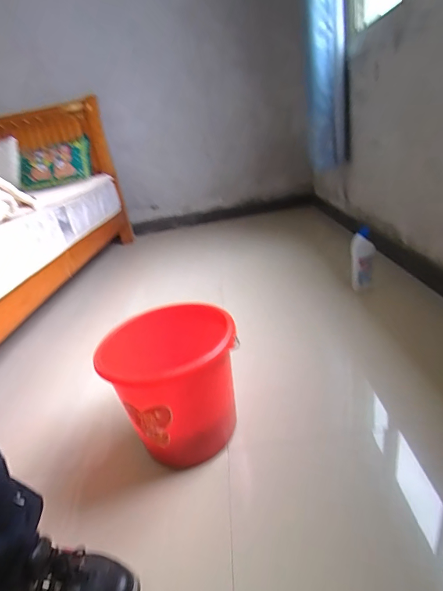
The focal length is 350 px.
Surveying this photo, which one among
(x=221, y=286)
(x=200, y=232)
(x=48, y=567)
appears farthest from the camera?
(x=200, y=232)

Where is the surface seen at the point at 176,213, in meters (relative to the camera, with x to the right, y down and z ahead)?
(-0.352, -0.635, 2.708)

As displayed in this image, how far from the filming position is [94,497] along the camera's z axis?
31.96 inches

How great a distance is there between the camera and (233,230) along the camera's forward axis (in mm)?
2431

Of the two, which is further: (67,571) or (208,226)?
(208,226)

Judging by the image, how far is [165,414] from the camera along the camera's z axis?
2.194 feet

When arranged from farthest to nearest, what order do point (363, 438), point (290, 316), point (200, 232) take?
point (200, 232)
point (290, 316)
point (363, 438)

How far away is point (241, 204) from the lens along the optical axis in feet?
8.524

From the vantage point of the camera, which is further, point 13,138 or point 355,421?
point 13,138

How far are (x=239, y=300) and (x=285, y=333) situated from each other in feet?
1.150

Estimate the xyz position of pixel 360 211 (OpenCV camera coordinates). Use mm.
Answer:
(790, -478, 1985)

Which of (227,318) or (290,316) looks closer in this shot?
(227,318)

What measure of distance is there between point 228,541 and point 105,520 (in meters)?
0.272

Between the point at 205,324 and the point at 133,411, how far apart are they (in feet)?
0.763

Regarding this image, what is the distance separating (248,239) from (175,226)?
2.303ft

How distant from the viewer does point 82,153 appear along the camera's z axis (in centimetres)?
219.2

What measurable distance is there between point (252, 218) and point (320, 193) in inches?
19.28

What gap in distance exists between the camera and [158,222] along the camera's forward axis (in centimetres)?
273.7

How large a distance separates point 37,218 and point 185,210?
4.735 feet

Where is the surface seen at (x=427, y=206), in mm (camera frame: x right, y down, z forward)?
(962, -416, 1627)

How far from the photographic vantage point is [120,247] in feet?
8.494

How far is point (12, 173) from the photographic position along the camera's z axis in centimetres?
224.9

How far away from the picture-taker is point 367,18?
5.711 ft
